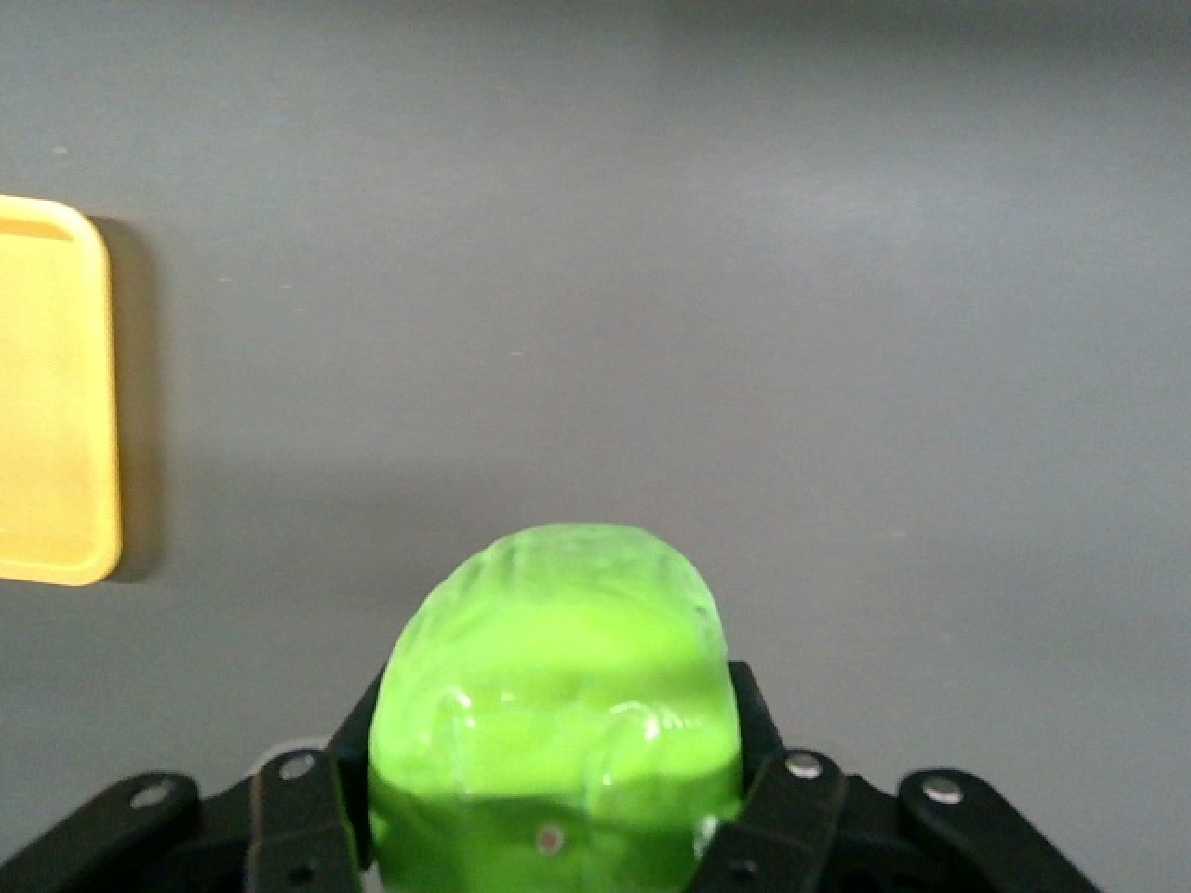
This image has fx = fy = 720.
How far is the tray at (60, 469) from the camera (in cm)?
49.7
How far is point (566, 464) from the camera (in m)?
0.50
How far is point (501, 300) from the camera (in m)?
0.48
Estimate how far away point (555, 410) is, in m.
0.49
